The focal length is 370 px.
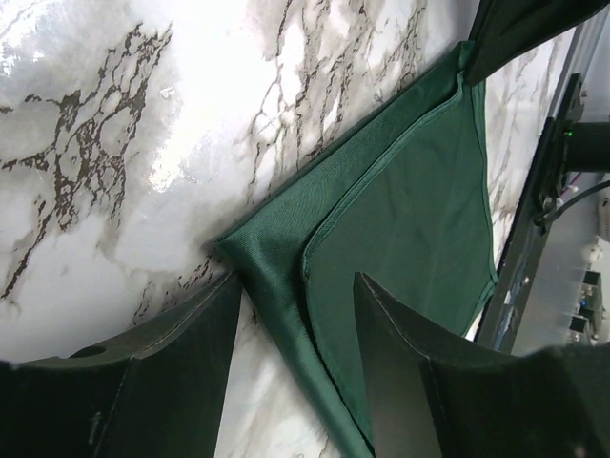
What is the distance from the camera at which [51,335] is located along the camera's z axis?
11.1 cm

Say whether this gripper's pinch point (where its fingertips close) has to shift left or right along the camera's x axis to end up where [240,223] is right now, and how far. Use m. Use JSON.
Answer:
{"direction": "left", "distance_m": 0.020}

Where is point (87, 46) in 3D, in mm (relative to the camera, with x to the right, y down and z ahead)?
(-63, -53, 106)

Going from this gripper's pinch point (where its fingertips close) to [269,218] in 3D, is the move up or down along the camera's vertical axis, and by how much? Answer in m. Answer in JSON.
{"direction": "up", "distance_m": 0.025}

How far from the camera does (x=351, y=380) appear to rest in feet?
0.700

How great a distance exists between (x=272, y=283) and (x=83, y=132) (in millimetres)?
87

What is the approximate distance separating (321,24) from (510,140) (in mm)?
275

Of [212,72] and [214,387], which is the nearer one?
[214,387]

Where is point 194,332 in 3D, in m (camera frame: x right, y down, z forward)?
(-0.028, 0.025, 0.093)

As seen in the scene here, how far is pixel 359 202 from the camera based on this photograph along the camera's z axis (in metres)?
0.198

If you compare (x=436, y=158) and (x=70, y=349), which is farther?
(x=436, y=158)

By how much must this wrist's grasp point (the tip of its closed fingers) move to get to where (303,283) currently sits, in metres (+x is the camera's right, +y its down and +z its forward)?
(0.005, 0.004, 0.023)

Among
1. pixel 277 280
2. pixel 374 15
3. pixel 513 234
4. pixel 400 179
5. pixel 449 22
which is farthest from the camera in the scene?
pixel 513 234

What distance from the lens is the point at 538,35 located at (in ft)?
0.775

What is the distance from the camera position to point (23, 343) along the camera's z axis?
106 millimetres

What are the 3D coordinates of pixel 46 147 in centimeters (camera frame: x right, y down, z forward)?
(-7.2, -2.4, 10.2)

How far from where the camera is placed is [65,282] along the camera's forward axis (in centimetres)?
11.1

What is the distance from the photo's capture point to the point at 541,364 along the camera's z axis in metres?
0.033

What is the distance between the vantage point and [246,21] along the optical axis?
140 mm

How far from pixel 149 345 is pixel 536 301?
0.590 meters

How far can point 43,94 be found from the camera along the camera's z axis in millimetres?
100

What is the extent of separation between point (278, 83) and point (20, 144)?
94mm

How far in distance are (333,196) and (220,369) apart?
0.317ft

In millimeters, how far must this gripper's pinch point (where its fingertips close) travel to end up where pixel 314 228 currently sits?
34

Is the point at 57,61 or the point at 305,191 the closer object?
the point at 57,61

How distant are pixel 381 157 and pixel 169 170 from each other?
0.119 m

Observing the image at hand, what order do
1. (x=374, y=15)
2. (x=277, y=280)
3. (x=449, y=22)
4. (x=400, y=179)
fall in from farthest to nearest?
(x=449, y=22)
(x=400, y=179)
(x=374, y=15)
(x=277, y=280)
